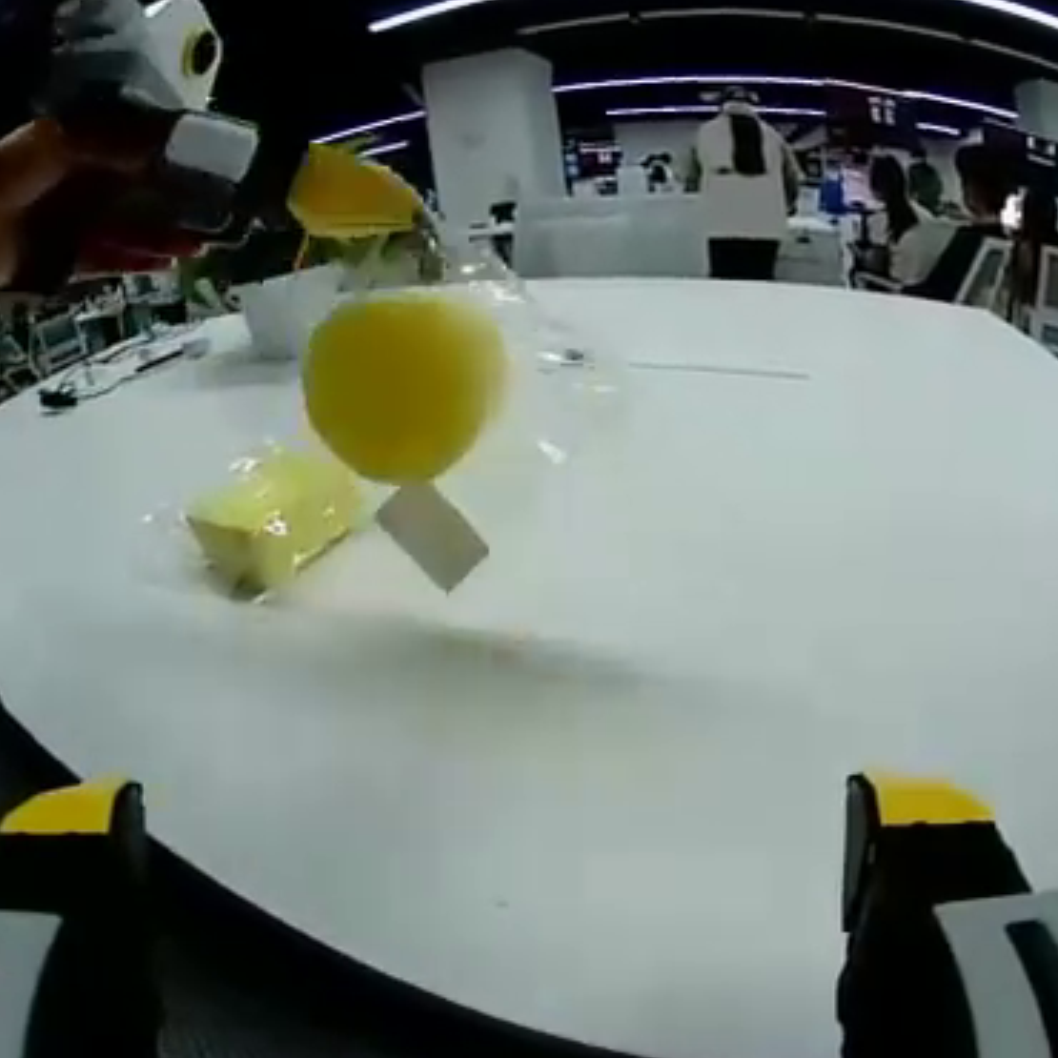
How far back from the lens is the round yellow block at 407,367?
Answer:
20.4 centimeters
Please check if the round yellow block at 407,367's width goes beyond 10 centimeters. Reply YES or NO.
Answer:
NO
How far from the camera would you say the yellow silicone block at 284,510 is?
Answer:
32.5 centimeters
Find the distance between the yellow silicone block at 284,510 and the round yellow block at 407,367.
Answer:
15.7 centimeters
